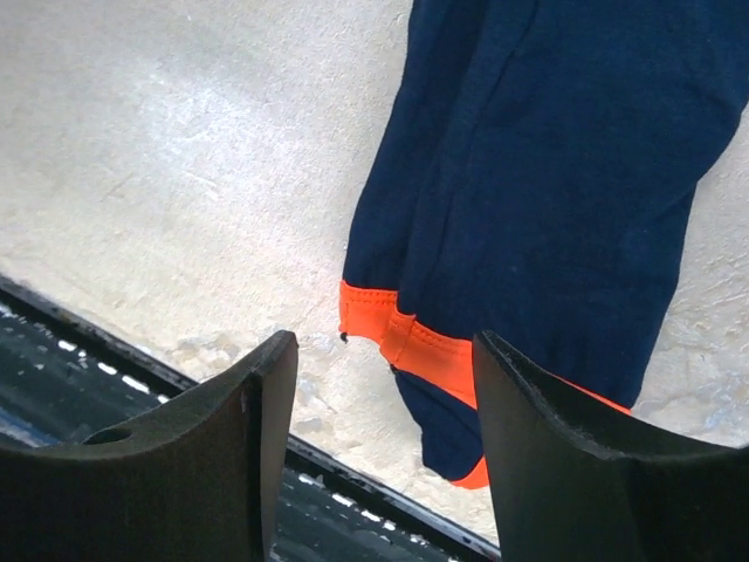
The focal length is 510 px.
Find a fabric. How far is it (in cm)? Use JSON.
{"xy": [571, 100], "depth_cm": 14.4}
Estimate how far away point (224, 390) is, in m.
0.098
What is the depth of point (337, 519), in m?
0.250
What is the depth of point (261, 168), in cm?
18.9
